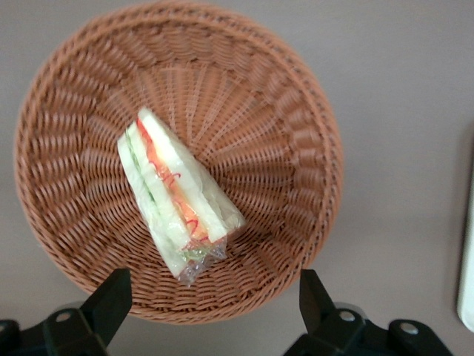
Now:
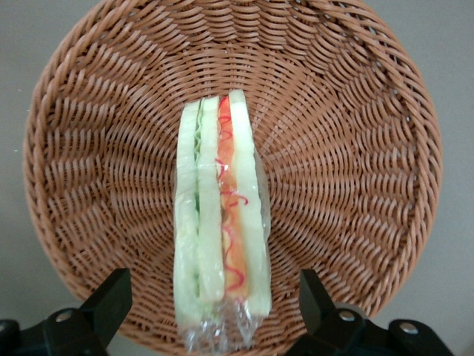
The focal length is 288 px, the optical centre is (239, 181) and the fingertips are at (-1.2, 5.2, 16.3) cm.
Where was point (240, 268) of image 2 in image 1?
[193, 217]
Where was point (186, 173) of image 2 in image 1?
[135, 183]
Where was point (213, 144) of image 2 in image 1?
[143, 153]
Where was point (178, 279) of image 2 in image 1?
[160, 248]
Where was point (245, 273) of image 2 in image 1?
[197, 217]
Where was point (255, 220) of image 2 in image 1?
[190, 182]
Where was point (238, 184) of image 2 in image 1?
[169, 167]
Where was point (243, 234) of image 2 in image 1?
[185, 195]
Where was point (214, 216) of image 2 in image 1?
[165, 197]
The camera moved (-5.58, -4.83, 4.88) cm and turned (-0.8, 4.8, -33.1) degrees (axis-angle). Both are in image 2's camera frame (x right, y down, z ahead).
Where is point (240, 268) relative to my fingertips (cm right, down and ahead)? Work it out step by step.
Same point in image 1: (193, 217)
Lens distortion: small
Corrected for the turn = (193, 217) rotated by (0.8, -4.8, 33.1) degrees = (158, 175)
Parallax in y = 175 − 268 = -93 px
Pixels from centre = 175 − 181 = -6 px
Depth = (focal length × move down − pixels from centre × move ahead) ÷ parallax = (288 × (-4.83) − (-6) × 4.88) ÷ (-93) = (-1391.04 − (-29.28)) ÷ (-93) = -1361.76 ÷ (-93) = 14.6 cm
Right of the camera = (x − centre x) × depth ÷ focal length = (240 − 239) × 14.6 ÷ 288 = 0.1 cm
Down from the camera = (y − centre y) × depth ÷ focal length = (268 − 181) × 14.6 ÷ 288 = 4.4 cm
From the fingertips = (right, down, depth) − fingertips = (0.1, 4.4, 14.6) − (-1.2, 5.2, 16.3) = (1.3, -0.8, -1.7) cm
Between the fingers? maybe
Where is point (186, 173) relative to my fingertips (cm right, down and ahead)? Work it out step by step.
Same point in image 1: (135, 183)
Lens distortion: small
Corrected for the turn = (135, 183) rotated by (0.8, -4.8, 33.1) degrees = (126, 113)
Parallax in x = 126 − 186 = -60 px
Pixels from centre = 126 − 239 = -113 px
Depth = (focal length × move right − pixels from centre × move ahead) ÷ parallax = (288 × (-5.58) − (-113) × 4.88) ÷ (-60) = (-1607.04 − (-551.44)) ÷ (-60) = -1055.6 ÷ (-60) = 17.6 cm
Right of the camera = (x − centre x) × depth ÷ focal length = (186 − 239) × 17.6 ÷ 288 = -3.2 cm
Down from the camera = (y − centre y) × depth ÷ focal length = (173 − 181) × 17.6 ÷ 288 = -0.5 cm
From the fingertips = (right, down, depth) − fingertips = (-3.2, -0.5, 17.6) − (-1.2, 5.2, 16.3) = (-2.0, -5.7, 1.3) cm
Between the fingers? no
